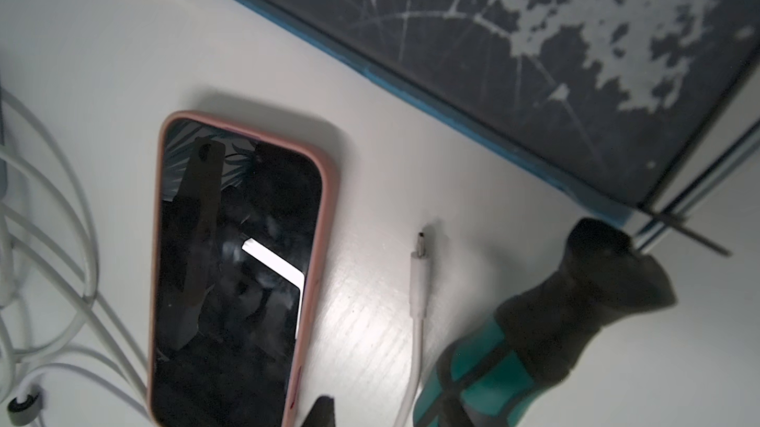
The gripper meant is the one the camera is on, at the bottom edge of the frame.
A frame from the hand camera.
fingertip centering move for the phone at (248,186) - left: 5.4 cm, then up: 3.6 cm
forward reach from the gripper tips to the phone at (248,186) - 6.3 cm
